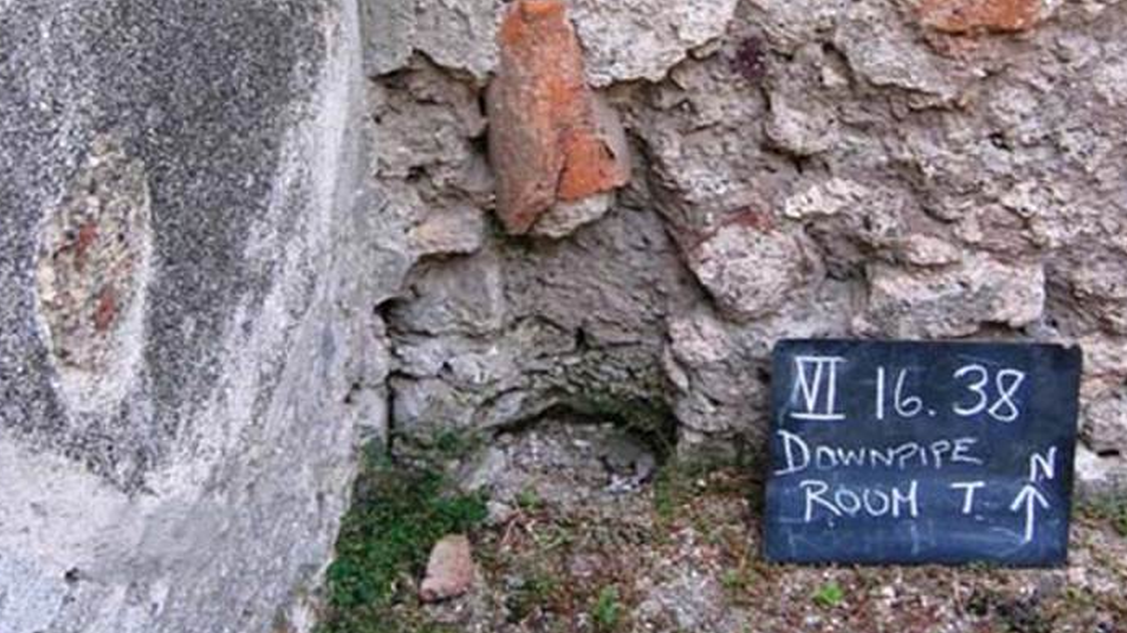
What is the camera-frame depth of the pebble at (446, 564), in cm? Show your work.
Edge pixels: (459, 533), (438, 602)
Physical size across the line of sight ≈ 7.1 cm
Apparent size = √((459 − 438)² + (602 − 533)²) = 72 px
Focal length ≈ 1770 px
Depth = focal length × physical size / apparent size = 1770 × 7.1 / 72 = 174.5 cm
